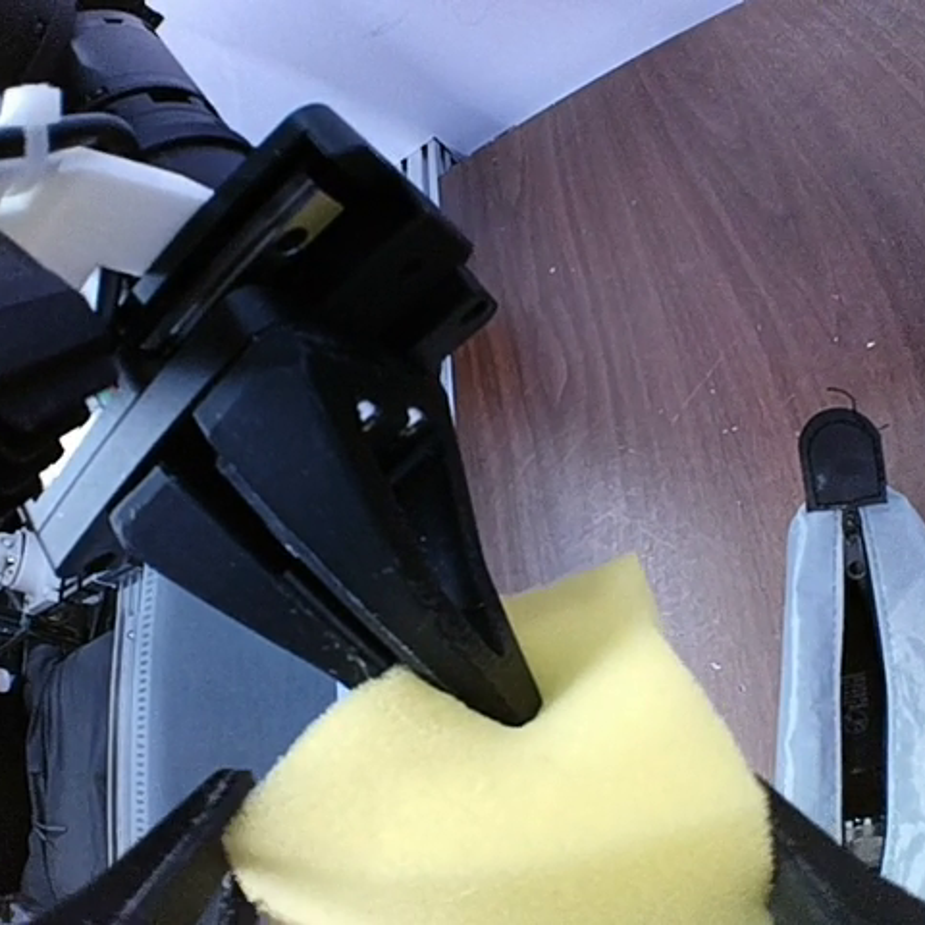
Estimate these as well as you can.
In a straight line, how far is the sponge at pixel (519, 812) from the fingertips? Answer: about 1.8 cm
